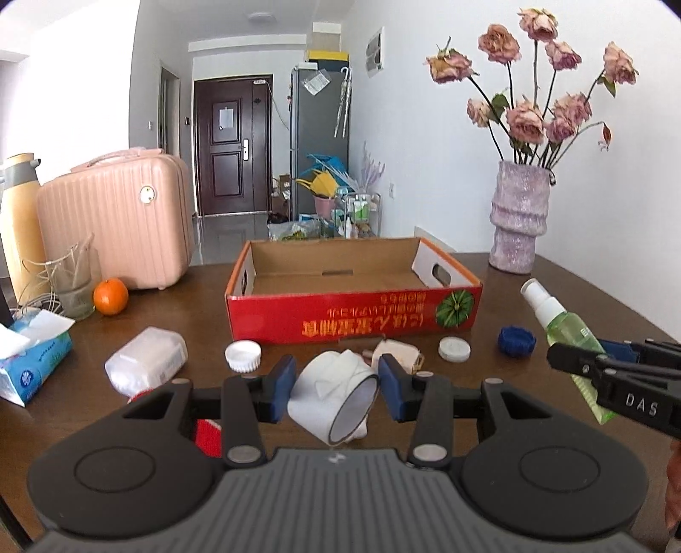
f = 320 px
point column 224, row 39 depth from viewpoint	3.25 m
point column 343, row 257 distance from point column 404, row 335	0.23 m
point column 138, row 100 depth (from camera)	2.07 m
real distance point column 275, row 124 to point column 224, row 39	1.56 m
